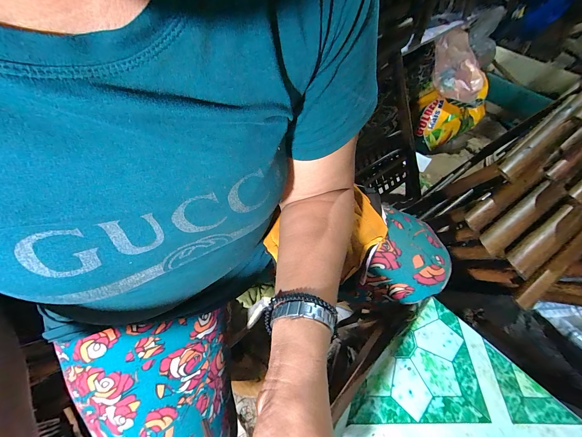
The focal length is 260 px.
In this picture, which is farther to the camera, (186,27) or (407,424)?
(407,424)

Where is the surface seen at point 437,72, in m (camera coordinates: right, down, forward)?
(0.615, -0.613, 1.106)

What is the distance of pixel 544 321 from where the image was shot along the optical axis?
1.596ft

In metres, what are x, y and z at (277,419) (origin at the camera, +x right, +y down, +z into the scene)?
(-0.008, 0.123, 0.161)

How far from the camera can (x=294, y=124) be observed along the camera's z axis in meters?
0.226

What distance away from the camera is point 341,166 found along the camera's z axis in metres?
0.285

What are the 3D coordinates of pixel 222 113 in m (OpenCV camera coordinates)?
(-0.043, -0.065, 0.165)

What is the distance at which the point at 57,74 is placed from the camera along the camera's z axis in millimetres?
123

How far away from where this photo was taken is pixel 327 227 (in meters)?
0.279

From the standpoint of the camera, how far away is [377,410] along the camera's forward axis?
0.279 metres

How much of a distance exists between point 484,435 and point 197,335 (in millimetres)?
353

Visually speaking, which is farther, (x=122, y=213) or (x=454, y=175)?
(x=454, y=175)

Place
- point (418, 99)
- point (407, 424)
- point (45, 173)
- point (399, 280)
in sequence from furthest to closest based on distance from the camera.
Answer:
point (418, 99)
point (399, 280)
point (407, 424)
point (45, 173)

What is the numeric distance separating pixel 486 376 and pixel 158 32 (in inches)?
17.10

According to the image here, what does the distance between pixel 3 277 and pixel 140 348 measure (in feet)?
0.683

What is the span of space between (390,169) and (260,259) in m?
0.615

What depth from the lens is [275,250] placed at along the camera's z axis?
1.188ft

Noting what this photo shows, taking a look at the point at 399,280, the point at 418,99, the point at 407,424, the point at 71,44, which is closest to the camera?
the point at 71,44

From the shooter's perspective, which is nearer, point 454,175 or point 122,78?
point 122,78

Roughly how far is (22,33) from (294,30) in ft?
0.433

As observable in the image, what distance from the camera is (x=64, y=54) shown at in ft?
0.400

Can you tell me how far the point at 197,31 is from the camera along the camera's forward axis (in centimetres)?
13.9

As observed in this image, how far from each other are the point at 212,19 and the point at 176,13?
0.058 feet
